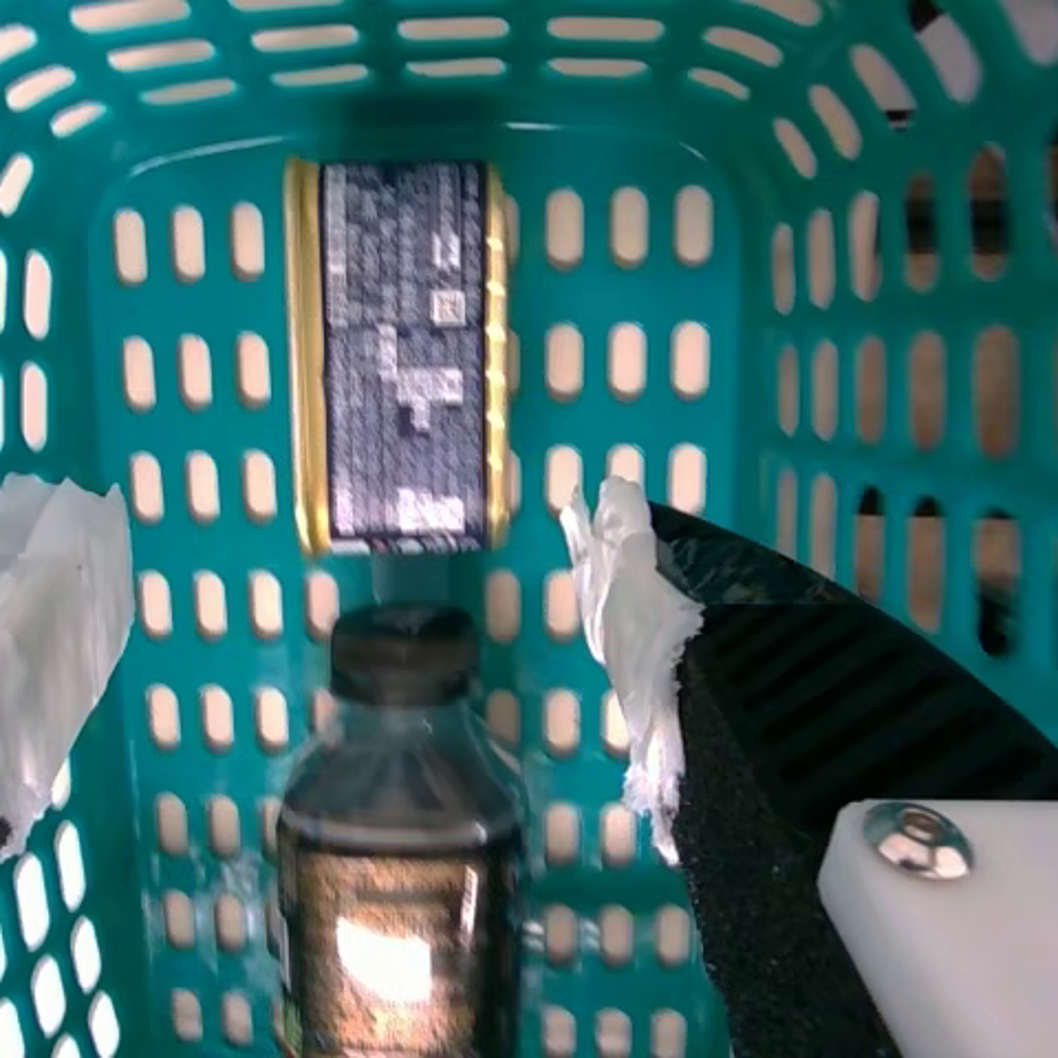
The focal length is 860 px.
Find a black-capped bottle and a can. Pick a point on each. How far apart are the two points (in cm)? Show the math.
Black-capped bottle: pixel (400, 884), depth ≈ 20.1 cm
Can: pixel (406, 353), depth ≈ 19.5 cm
Offset across the image ≈ 12.3 cm
Depth offset = 20.1 − 19.5 = 0.6 cm
Total distance = √(offset across the image² + depth offset²) = √(12.3² + 0.6²) = 12.3 cm
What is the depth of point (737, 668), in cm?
9.0
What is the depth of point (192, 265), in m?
0.247
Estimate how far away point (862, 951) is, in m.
0.063
